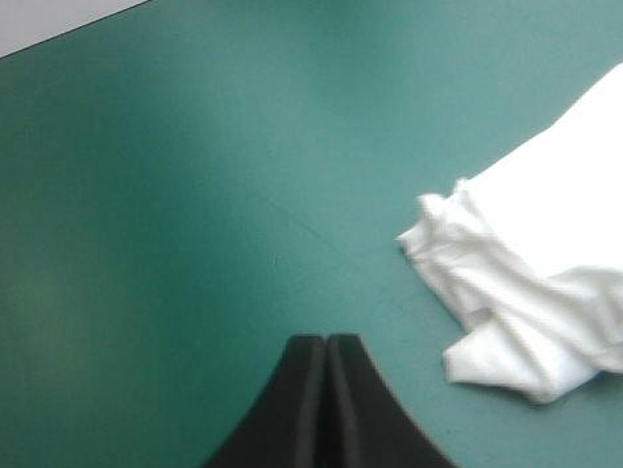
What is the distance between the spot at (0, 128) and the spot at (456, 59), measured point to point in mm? 396
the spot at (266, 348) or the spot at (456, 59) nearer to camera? spot at (266, 348)
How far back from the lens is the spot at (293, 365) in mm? 103
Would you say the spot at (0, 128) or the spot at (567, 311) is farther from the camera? spot at (0, 128)
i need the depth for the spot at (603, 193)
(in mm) 465
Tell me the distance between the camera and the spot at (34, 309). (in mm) 497
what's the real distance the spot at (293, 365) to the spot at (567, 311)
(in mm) 375
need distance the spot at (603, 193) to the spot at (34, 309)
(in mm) 426
